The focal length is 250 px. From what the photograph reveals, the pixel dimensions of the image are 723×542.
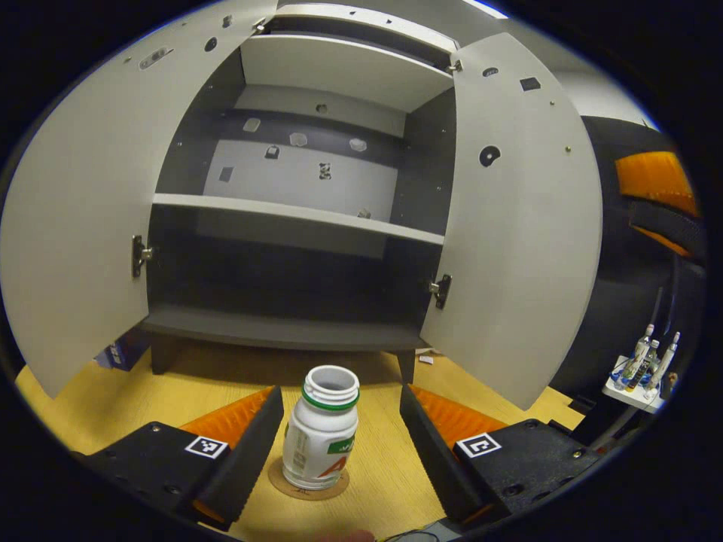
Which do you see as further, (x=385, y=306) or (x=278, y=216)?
(x=385, y=306)

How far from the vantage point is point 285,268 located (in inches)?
21.82

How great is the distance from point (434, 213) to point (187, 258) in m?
0.539

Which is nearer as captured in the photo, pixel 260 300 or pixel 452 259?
pixel 452 259

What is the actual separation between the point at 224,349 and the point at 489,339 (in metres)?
0.466

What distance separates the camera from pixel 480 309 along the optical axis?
11.87 inches

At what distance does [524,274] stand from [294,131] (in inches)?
24.02

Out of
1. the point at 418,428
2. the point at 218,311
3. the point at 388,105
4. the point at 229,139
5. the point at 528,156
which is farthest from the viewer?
the point at 388,105

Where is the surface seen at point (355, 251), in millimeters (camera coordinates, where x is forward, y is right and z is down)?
(591, -14, -56)

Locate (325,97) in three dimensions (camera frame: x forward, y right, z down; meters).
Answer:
(0.498, -0.086, -0.550)

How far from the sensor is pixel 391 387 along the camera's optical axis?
16.35 inches

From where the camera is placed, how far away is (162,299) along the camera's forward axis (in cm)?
31.2

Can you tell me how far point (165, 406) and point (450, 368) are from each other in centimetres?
58.7

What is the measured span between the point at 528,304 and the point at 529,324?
0.088ft

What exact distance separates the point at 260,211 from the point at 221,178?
0.331 meters

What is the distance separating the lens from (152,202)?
0.219m

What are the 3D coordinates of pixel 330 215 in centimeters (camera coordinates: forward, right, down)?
(32.4, -4.2, -8.7)

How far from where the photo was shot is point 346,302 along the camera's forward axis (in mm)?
538

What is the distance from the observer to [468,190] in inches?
13.42

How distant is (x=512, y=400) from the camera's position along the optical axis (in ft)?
0.685

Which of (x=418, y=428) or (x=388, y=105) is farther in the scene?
(x=388, y=105)

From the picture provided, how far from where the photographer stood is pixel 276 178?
52.8cm

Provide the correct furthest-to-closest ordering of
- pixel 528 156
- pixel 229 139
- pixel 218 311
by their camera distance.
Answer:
1. pixel 229 139
2. pixel 218 311
3. pixel 528 156
